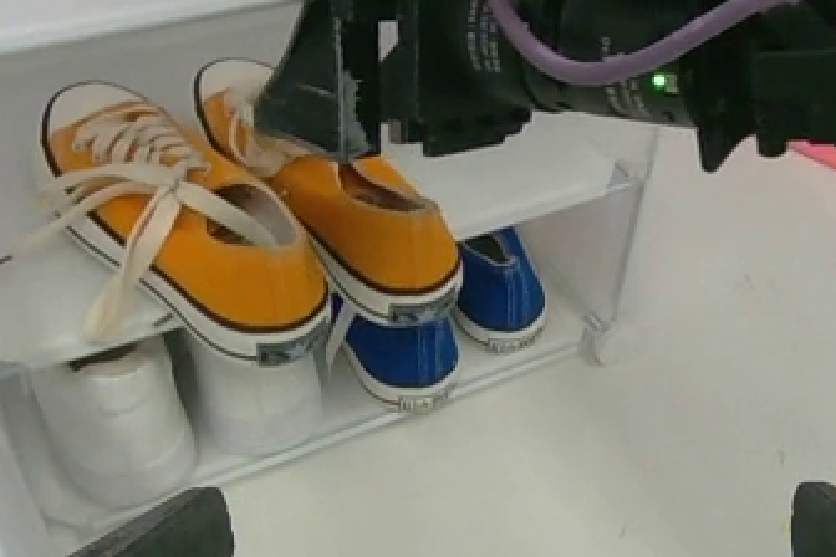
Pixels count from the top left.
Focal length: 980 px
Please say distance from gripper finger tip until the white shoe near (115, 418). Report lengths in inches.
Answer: 17.4 inches
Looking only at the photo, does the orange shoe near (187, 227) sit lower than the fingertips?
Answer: no
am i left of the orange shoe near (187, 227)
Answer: no
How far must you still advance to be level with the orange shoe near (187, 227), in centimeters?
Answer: 28.6 centimeters
